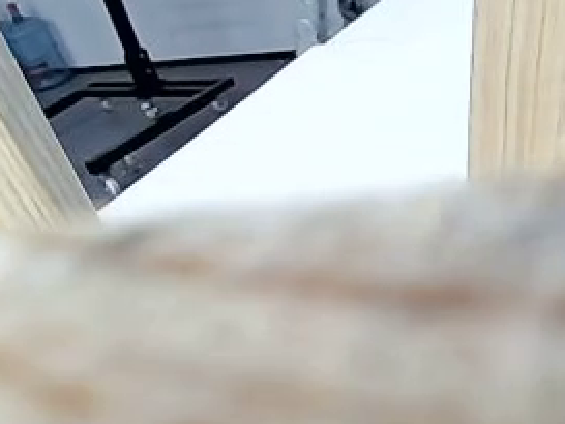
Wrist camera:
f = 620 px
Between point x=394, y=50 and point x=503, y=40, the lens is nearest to point x=503, y=40.
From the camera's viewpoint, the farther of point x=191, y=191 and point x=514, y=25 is point x=191, y=191.
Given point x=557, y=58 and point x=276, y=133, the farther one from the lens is point x=276, y=133.
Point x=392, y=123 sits 617 mm from the camera.
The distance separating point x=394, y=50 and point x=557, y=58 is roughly 710 mm.
